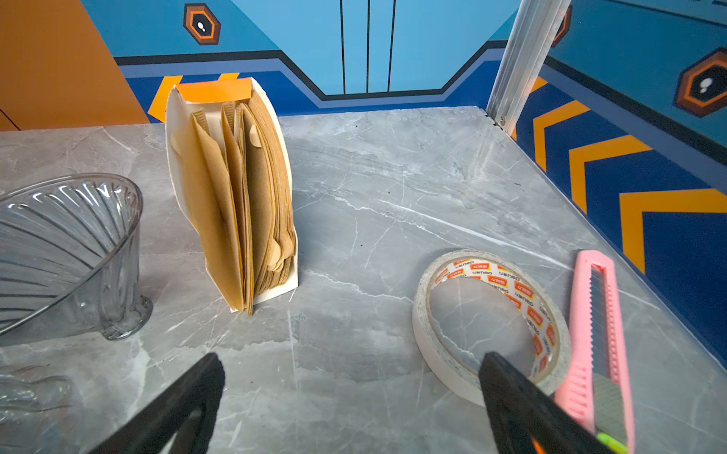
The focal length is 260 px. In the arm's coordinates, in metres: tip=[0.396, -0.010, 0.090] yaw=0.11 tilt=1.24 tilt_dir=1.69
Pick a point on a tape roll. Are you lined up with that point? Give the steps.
Tape roll: at (460, 263)
Where the gripper would land if it went straight down: (354, 411)
Offset right in the picture ≈ 0.083 m
Offset up in the picture ≈ 0.084 m
Picture right, in the arm's axes = (cos(yaw), sin(yaw)) = (cos(0.11), sin(0.11)) = (0.994, 0.110)
Picture up, in the arm's axes = (-sin(yaw), cos(yaw)) = (-0.110, 0.994)
Move = offset right * picture right + offset up * picture up = 0.083 * (0.994, 0.110) + 0.084 * (-0.110, 0.994) = (0.073, 0.093) m
New position = tip + move = (0.396, -0.010) + (0.073, 0.093) = (0.469, 0.083) m
Length of the move = sqrt(0.073^2 + 0.093^2) = 0.118 m
Lined up (within 0.02 m)? 0.118 >= 0.02, so no
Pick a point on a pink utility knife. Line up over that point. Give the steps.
Pink utility knife: at (594, 391)
Where the gripper would land if it went straight down: (354, 411)
Offset right in the picture ≈ 0.137 m
Offset up in the picture ≈ 0.005 m
Picture right, in the arm's axes = (cos(yaw), sin(yaw)) = (cos(0.11), sin(0.11)) = (0.994, 0.110)
Picture up, in the arm's axes = (-sin(yaw), cos(yaw)) = (-0.110, 0.994)
Move = offset right * picture right + offset up * picture up = 0.137 * (0.994, 0.110) + 0.005 * (-0.110, 0.994) = (0.136, 0.020) m
New position = tip + move = (0.396, -0.010) + (0.136, 0.020) = (0.532, 0.010) m
Length of the move = sqrt(0.136^2 + 0.020^2) = 0.137 m
Already lined up (within 0.02 m)? 0.137 >= 0.02, so no
